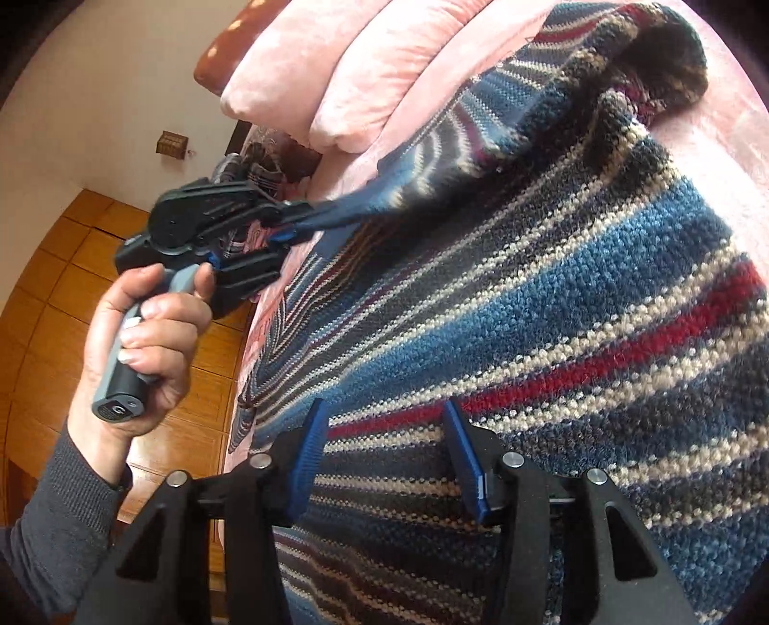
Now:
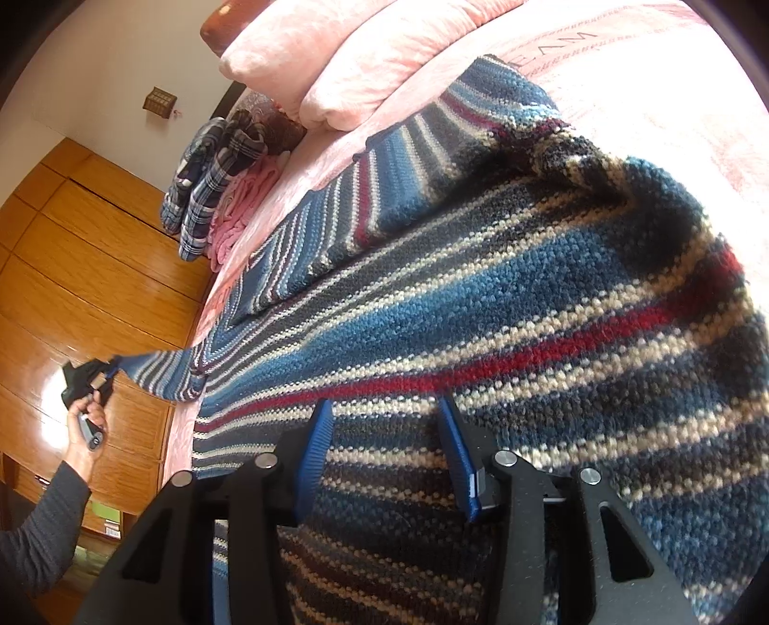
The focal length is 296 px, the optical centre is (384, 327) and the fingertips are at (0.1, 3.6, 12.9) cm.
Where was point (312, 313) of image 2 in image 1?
[347, 348]
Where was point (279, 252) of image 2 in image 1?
[312, 285]
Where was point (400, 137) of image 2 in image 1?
[409, 156]
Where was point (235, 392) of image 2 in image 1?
[283, 425]
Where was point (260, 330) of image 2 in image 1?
[301, 364]
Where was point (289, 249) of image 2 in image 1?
[320, 282]
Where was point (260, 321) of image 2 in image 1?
[301, 355]
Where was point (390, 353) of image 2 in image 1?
[415, 385]
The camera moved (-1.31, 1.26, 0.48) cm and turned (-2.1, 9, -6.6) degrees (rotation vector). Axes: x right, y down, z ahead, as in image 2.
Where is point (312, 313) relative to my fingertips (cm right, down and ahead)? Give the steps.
In image 1: (347, 348)
Lens distortion: small
Corrected for the turn = (347, 348) rotated by (2.1, -9, 6.6) degrees = (297, 330)
Shift in y = 330 - 313 = 17 px
Pixels from centre = 330 - 327 = 3 px
Depth = (focal length × move down - pixels from centre × move ahead) / shift = (296 × 1.26 - 3 × 0.48) / 17 = (372.96 - 1.44) / 17 = 371.52 / 17 = 21.9 cm
Right of the camera = (x - centre x) × depth / focal length = (312 - 384) × 21.9 / 296 = -5.3 cm
Down from the camera = (y - centre y) × depth / focal length = (313 - 327) × 21.9 / 296 = -1.0 cm
Offset = (right, down, depth) - fingertips = (-5.3, -1.0, 21.9) - (0.1, 3.6, 12.9) = (-5.4, -4.6, 9.0) cm
Would the fingertips close on that exact spot? no
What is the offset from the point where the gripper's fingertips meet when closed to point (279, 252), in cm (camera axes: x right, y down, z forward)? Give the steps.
In image 1: (312, 285)
Lens distortion: too large to triangulate
Estimated depth ≈ 32.7 cm
Right of the camera ≈ -12.4 cm
Down from the camera ≈ -8.8 cm
Offset = (right, down, depth) - fingertips = (-12.4, -8.8, 32.7) - (0.1, 3.6, 12.9) = (-12.5, -12.4, 19.8) cm
Would the fingertips close on that exact spot? no
